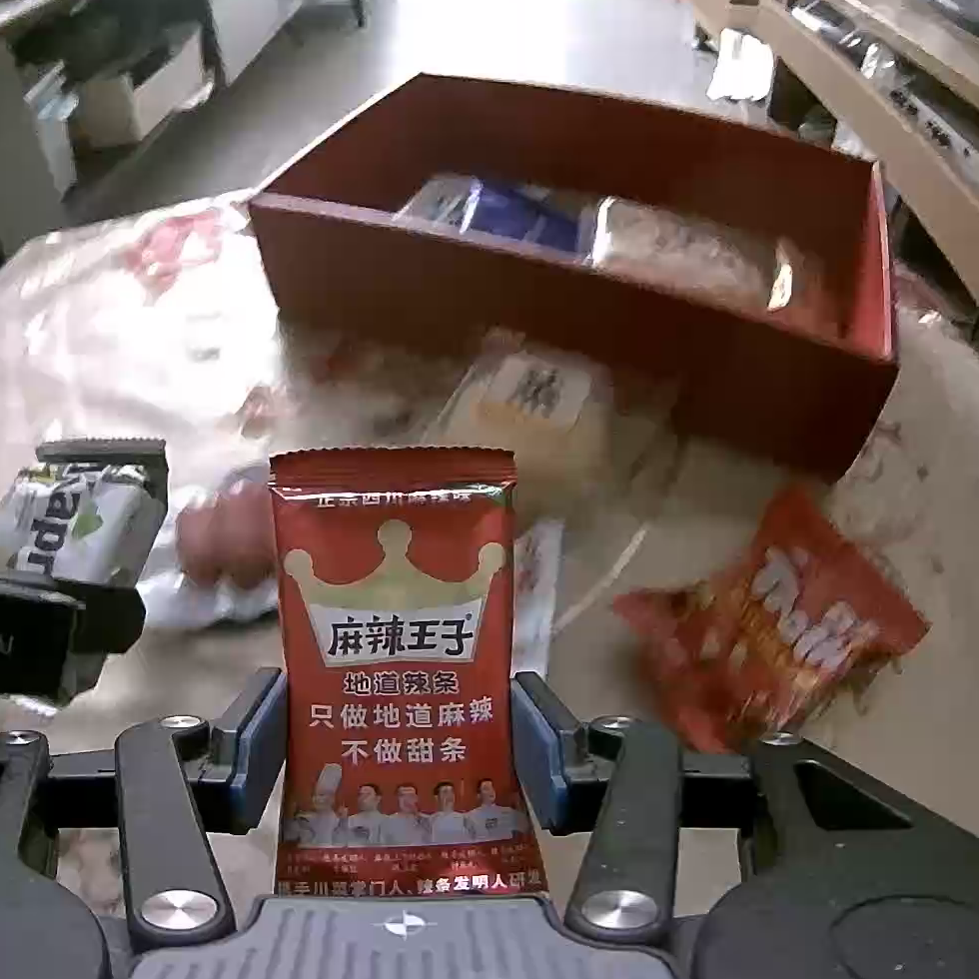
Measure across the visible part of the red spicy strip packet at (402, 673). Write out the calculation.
Real size ≈ 3.9 cm
Edge pixels: (286, 676), (509, 671)
Size in pixels = sqrt((509 - 286)^2 + (676 - 671)^2) = 223 px
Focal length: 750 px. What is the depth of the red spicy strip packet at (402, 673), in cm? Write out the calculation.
Depth = focal length * real size / size in pixels = 750 * 3.9 / 223 = 13.1 cm
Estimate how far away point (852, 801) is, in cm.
7.2
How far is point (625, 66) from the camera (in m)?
1.296
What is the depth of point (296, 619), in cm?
13.0
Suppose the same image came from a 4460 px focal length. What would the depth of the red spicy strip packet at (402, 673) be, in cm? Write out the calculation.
Depth = focal length * real size / size in pixels = 4460 * 3.9 / 223 = 78.0 cm
